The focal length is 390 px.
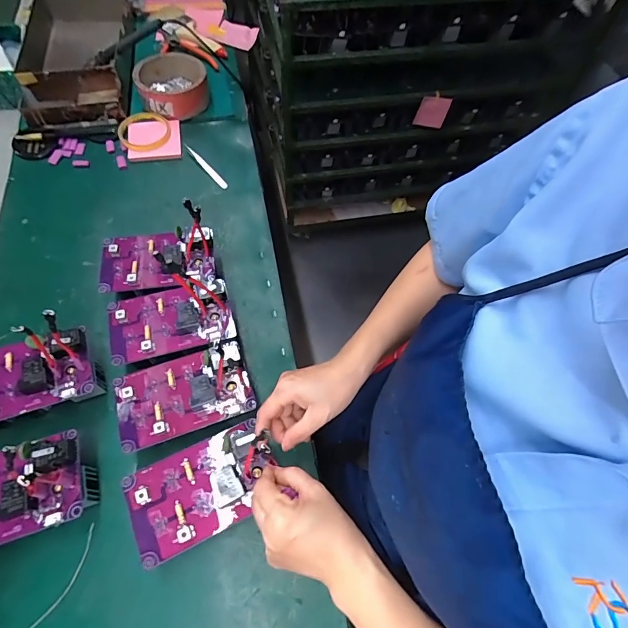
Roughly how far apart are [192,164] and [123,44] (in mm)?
256

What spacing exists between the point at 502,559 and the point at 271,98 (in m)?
1.335

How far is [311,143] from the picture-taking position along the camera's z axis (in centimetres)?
114.7

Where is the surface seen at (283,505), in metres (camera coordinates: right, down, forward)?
(-0.024, 0.147, 0.299)

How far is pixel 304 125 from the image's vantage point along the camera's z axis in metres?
1.079

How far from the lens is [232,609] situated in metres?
0.379

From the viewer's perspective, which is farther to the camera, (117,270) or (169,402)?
(117,270)

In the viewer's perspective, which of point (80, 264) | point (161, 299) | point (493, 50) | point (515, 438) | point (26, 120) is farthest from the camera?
point (493, 50)

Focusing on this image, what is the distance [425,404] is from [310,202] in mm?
1188

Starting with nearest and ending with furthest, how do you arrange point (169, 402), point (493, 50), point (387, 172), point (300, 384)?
point (300, 384), point (169, 402), point (493, 50), point (387, 172)

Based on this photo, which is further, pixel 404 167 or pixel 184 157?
pixel 404 167

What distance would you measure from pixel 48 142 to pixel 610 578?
2.716ft

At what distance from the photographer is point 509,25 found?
38.31 inches

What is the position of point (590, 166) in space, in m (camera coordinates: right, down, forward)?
(0.140, -0.075, 0.196)

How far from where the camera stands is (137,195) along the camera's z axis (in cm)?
61.5

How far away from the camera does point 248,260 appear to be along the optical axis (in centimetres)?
57.2

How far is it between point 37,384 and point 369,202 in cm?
122.6

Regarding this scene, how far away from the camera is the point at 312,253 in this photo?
1.419m

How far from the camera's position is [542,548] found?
18.9cm

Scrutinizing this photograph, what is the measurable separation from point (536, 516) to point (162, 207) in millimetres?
598

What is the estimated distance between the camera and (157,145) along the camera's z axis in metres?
0.660

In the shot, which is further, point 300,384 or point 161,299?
point 161,299

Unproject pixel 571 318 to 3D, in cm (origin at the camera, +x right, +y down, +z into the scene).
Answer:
(12.5, 0.2, 18.8)
